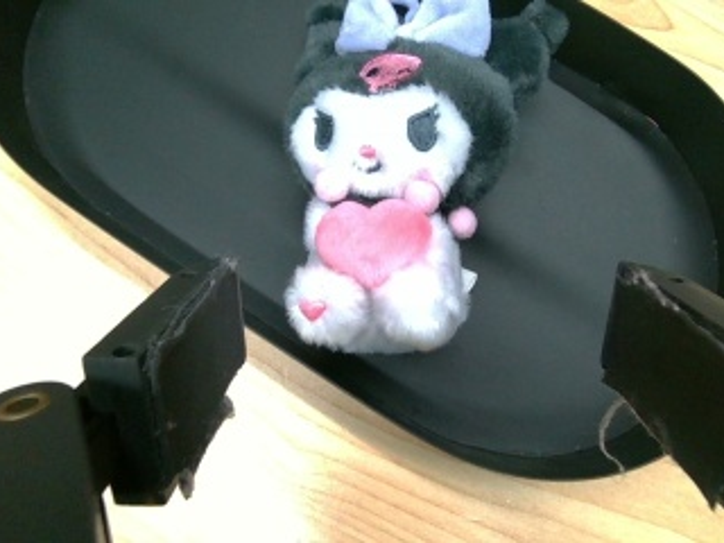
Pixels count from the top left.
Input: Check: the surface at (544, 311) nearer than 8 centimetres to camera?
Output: no
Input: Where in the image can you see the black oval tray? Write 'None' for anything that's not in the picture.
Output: (87, 125)
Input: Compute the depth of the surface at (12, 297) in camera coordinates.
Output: about 18.8 centimetres
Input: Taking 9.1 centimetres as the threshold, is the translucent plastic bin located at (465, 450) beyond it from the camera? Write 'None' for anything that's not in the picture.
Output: None
